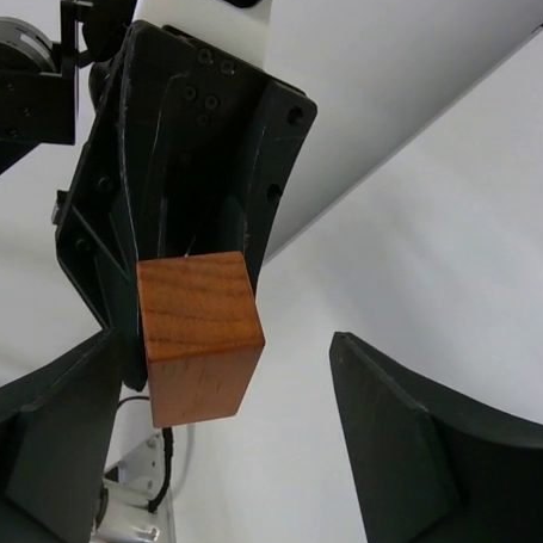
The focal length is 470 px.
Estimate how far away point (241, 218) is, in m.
0.185
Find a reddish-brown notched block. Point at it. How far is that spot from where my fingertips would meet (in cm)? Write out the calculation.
Where the fingertips would meet: pixel (224, 344), depth ≈ 14.9 cm
Reddish-brown notched block: pixel (204, 335), depth ≈ 11.7 cm
Forward = object depth − fingertip depth = 11.7 − 14.9 = -3.2 cm
Right of the fingertips ≈ -0.4 cm
Down from the fingertips ≈ -0.7 cm
Total distance = √(forward² + right² + down²) = √((-3.2)² + (-0.4)² + (-0.7)²) = 3.3 cm
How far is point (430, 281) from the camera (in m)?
0.472
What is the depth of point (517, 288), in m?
0.407
